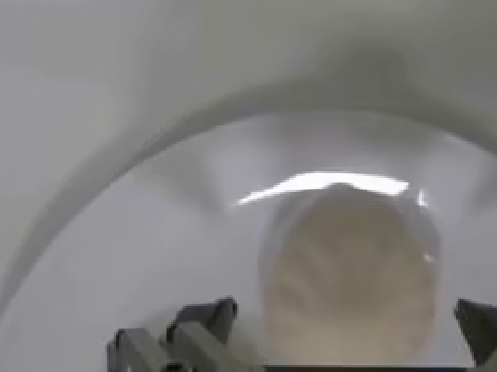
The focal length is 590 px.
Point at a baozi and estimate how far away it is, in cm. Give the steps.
Pixel: (348, 276)
Opposite edges: (264, 276), (435, 276)
Size in the image = 435 - 264 = 171 px
Actual size ≈ 8.2 cm
Distance = focal length × actual size / size in the image = 590 × 8.2 / 171 = 28.3 cm
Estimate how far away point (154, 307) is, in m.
0.265
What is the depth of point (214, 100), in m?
0.283
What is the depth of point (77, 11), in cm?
28.0
